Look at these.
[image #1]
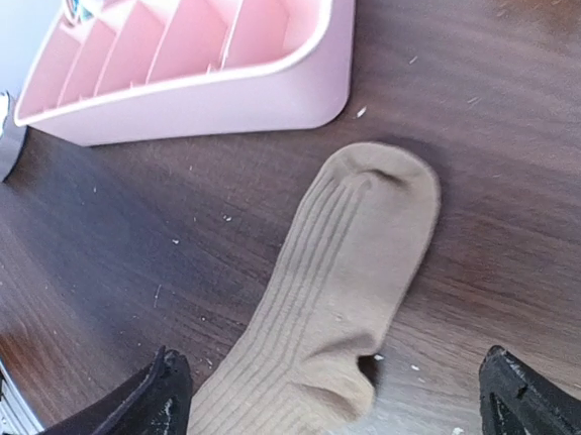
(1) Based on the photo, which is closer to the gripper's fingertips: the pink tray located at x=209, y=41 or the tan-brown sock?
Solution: tan-brown sock
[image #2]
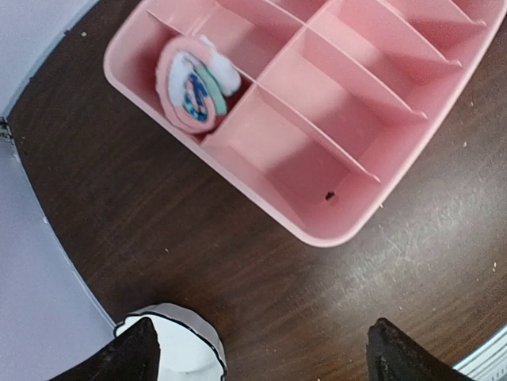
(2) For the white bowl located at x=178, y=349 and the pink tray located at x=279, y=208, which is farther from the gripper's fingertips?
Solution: white bowl
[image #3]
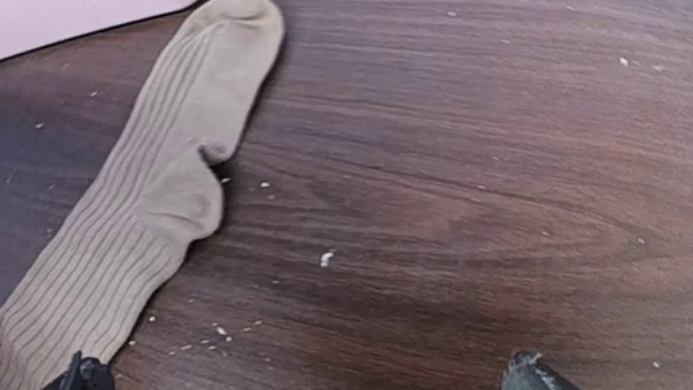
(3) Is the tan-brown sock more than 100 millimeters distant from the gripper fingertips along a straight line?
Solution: yep
